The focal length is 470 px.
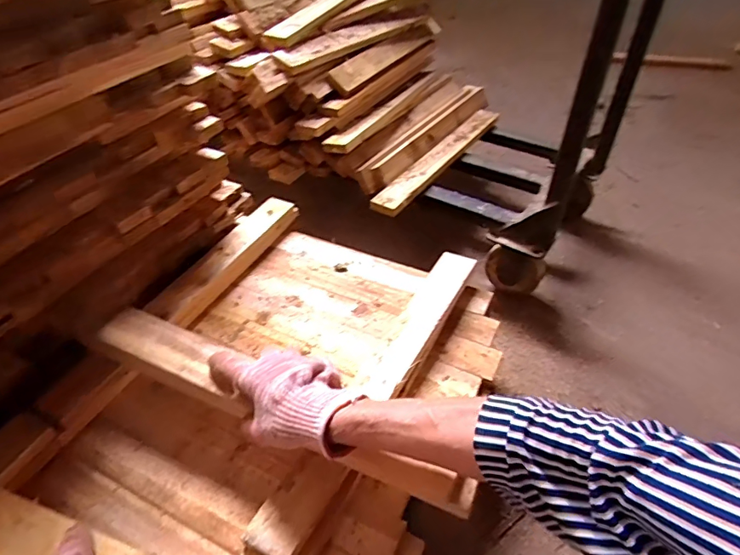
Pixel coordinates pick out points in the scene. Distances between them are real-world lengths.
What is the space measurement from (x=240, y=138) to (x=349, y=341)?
24.05 inches

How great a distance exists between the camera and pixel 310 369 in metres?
0.449

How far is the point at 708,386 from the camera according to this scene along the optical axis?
871mm

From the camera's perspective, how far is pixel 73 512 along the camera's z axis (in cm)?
50.5

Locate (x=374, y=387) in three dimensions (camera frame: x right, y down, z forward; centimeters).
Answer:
(0.5, 13.2, 56.6)

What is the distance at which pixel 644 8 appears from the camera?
0.918 metres

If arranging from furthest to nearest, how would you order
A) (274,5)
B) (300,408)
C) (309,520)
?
1. (274,5)
2. (309,520)
3. (300,408)

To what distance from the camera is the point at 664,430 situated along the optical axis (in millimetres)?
306

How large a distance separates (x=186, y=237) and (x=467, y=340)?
462 millimetres

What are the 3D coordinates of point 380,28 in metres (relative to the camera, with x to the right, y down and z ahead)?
(0.024, -0.589, 1.120)

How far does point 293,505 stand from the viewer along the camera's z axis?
46.9 centimetres

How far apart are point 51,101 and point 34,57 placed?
4.6 cm

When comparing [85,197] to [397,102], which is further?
[397,102]

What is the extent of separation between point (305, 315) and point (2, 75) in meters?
0.439

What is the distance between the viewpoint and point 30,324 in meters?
0.592

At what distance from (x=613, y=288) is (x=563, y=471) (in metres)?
0.775

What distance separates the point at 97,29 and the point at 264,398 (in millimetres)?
458

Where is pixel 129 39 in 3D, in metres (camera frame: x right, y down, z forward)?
(-0.289, -0.286, 0.568)

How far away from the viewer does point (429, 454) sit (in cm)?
36.9

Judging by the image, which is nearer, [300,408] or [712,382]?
[300,408]

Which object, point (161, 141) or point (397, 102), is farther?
point (397, 102)

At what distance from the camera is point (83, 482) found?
53.0 cm

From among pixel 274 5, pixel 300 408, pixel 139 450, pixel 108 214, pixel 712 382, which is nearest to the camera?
pixel 300 408
